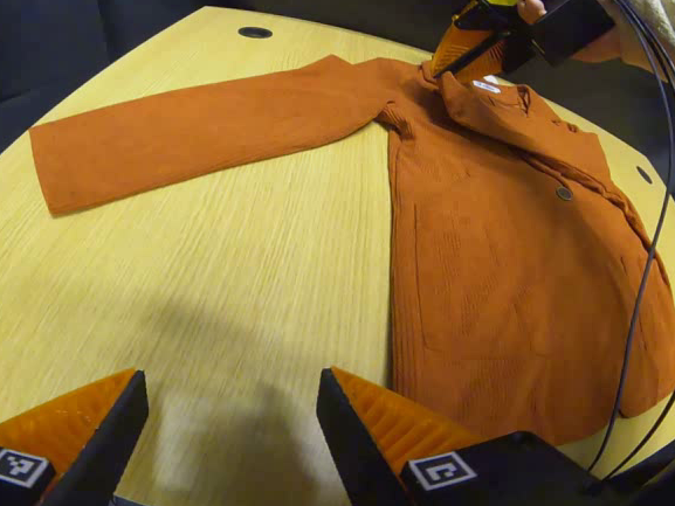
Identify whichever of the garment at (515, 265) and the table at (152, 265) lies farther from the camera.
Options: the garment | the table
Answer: the garment
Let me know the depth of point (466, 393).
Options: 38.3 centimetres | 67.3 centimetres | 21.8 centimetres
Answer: 21.8 centimetres
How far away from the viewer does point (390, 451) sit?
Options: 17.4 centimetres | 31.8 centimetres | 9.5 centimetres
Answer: 9.5 centimetres
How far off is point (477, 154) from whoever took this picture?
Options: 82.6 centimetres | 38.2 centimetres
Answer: 38.2 centimetres
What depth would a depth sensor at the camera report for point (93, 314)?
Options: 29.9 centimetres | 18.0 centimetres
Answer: 18.0 centimetres
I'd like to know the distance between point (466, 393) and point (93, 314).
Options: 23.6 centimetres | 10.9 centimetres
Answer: 23.6 centimetres
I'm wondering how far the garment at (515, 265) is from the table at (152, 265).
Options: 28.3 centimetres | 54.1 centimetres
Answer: 28.3 centimetres
